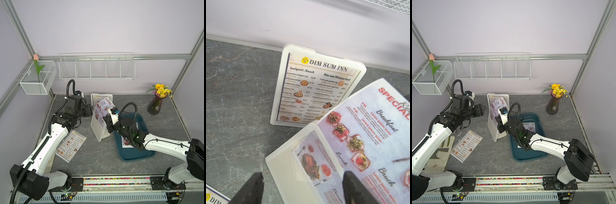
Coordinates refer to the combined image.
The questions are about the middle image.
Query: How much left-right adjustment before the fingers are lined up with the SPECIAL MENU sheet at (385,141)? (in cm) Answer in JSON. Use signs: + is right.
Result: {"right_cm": 9.9}
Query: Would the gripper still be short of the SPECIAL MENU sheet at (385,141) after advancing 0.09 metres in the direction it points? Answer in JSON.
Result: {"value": false}
